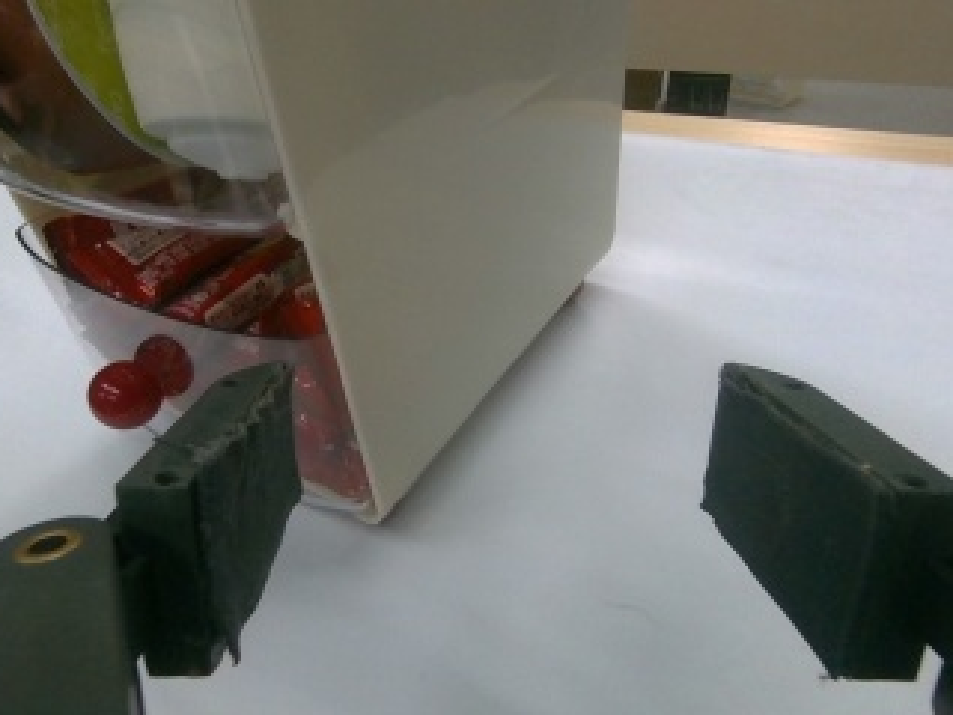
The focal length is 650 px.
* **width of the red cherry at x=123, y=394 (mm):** 16
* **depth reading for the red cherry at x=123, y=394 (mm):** 159
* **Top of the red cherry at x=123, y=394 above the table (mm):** 62
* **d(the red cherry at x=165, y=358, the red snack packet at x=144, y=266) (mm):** 42
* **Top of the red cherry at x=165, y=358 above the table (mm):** 64
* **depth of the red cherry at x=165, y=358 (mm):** 164
